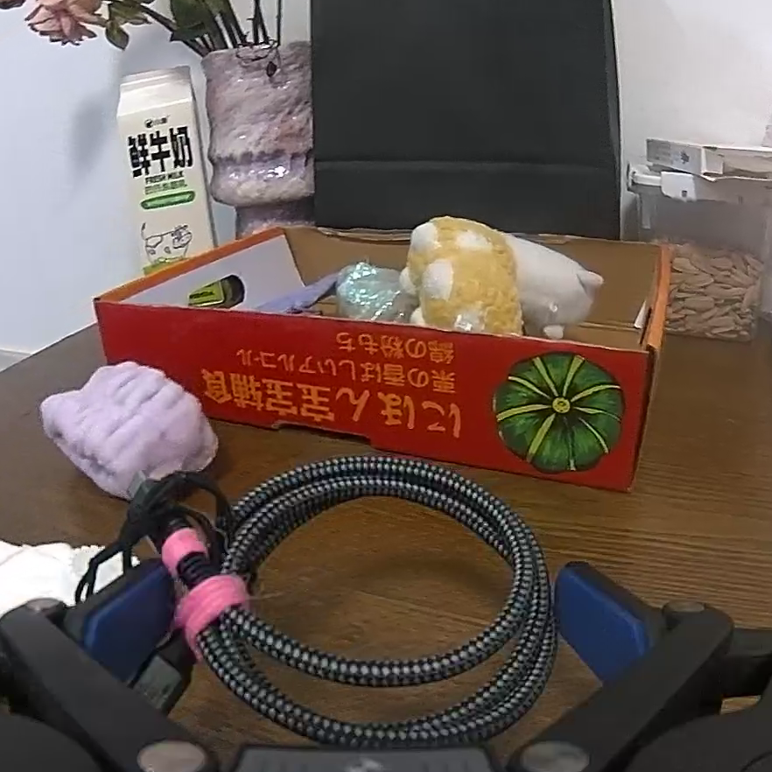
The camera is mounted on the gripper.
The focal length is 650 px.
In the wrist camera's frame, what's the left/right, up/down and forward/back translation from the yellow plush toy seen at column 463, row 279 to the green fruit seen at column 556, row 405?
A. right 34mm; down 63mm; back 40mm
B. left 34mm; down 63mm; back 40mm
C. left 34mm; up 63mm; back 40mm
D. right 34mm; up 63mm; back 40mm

A.

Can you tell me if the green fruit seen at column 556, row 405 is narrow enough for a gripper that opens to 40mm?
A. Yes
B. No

B.

